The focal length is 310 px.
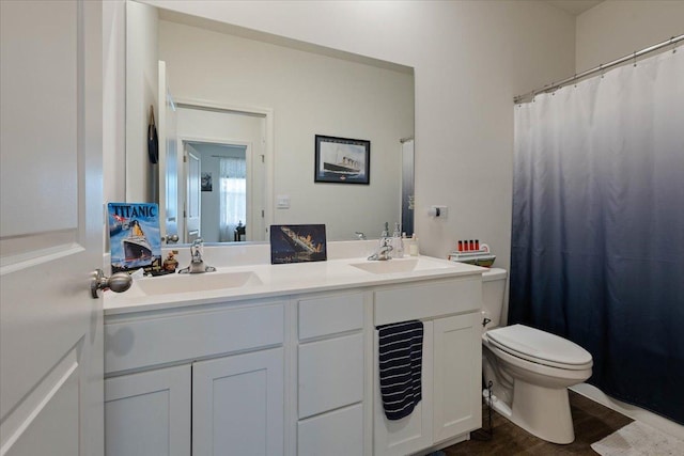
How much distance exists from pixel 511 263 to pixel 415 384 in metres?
1.46

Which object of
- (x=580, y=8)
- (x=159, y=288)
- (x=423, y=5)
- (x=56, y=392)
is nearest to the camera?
(x=56, y=392)

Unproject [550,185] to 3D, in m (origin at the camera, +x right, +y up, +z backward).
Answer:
(1.43, 0.29, -2.13)

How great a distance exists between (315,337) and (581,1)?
309 cm

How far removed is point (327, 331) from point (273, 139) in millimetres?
1009

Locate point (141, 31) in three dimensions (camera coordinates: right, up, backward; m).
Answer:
(-0.87, 0.85, -1.35)

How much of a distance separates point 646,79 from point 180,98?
7.89 feet

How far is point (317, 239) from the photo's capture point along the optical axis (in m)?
1.70

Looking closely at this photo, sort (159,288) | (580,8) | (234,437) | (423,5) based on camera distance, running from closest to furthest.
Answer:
(234,437)
(159,288)
(423,5)
(580,8)

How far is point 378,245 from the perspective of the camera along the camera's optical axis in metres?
1.88

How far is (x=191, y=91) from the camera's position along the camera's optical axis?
1.45m

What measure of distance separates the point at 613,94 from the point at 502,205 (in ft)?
2.87

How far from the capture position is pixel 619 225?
5.84 ft

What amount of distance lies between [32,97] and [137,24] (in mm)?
1214

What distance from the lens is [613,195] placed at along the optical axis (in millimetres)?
1808

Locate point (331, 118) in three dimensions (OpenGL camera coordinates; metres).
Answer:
(-0.06, 0.62, -1.76)

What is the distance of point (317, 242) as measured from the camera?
169 centimetres

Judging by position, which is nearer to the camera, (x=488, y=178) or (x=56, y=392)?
(x=56, y=392)

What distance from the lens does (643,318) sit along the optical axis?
5.57 ft

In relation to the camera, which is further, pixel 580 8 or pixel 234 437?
pixel 580 8

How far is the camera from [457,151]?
6.84ft

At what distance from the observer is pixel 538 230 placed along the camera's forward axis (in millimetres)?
2186
